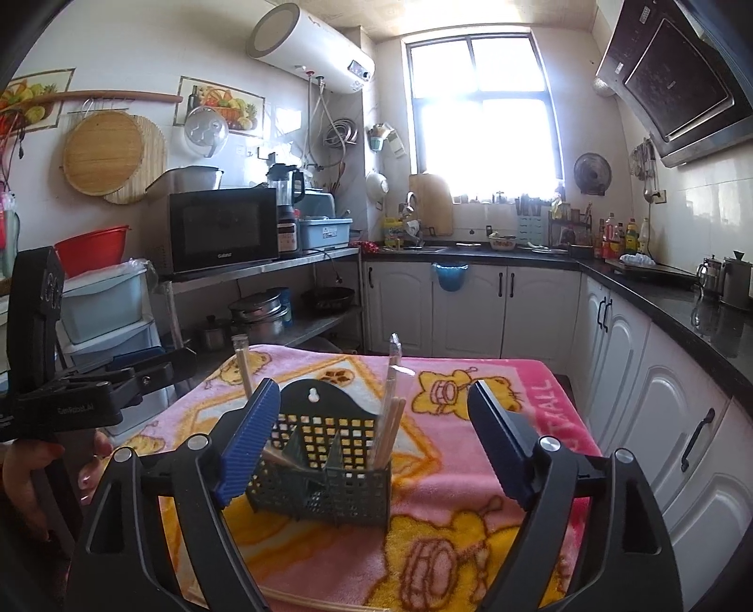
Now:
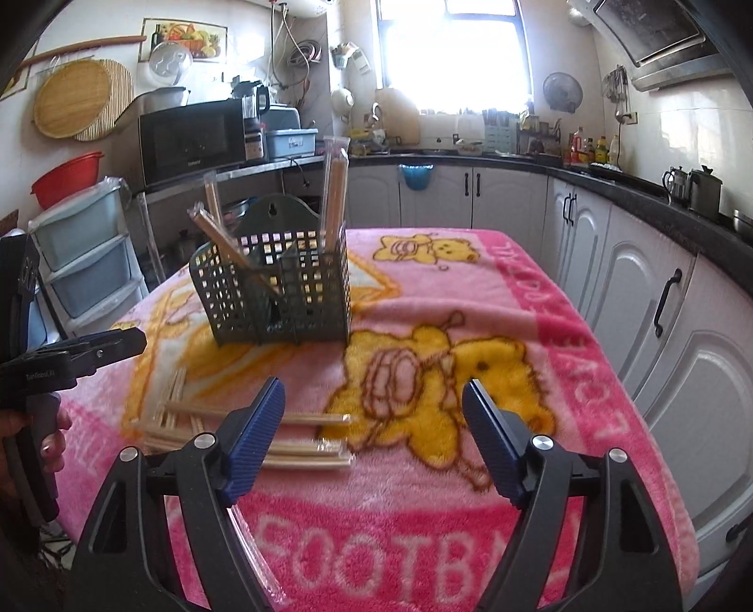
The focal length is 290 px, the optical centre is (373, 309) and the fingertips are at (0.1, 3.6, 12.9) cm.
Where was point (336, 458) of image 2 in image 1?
out of view
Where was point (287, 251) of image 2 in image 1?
[332, 458]
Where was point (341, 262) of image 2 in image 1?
[389, 473]
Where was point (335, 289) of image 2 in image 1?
[380, 495]
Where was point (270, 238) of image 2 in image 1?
[311, 421]
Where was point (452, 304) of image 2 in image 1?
[492, 486]
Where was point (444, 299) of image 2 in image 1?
[484, 478]
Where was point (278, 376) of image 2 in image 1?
[319, 560]
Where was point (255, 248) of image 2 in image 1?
[294, 429]
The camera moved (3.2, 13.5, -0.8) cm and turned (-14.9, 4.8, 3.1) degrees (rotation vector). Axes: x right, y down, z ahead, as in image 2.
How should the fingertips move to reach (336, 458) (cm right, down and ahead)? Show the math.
In image 1: out of view, so can't triangulate
Estimated depth ≈ 19.2 cm
Right of the camera ≈ -2.7 cm
Down from the camera ≈ 10.9 cm
From the fingertips = (right, down, depth) − fingertips = (-2.7, 10.9, 19.2) − (0.1, 3.6, 12.9) = (-2.8, 7.3, 6.3) cm
If I closed now, would that point be between the fingertips? no
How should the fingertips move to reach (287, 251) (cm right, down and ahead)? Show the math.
In image 1: (332, 458)
Lens distortion: too large to triangulate
Estimated depth ≈ 30.2 cm
Right of the camera ≈ -9.4 cm
Down from the camera ≈ -6.4 cm
From the fingertips = (right, down, depth) − fingertips = (-9.4, -6.4, 30.2) − (0.1, 3.6, 12.9) = (-9.5, -10.0, 17.3) cm
If I closed now, would that point be between the fingertips? no
